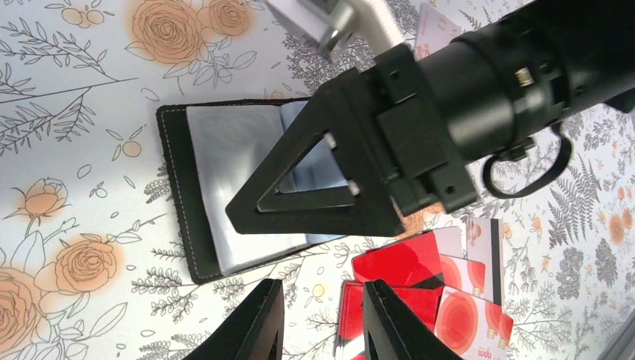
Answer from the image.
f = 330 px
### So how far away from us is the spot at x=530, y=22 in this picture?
13.2 cm

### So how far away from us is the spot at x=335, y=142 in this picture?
12.7 cm

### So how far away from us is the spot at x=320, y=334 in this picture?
22.4 cm

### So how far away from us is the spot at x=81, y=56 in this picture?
17.6 cm

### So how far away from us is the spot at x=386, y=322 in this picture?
6.7 cm

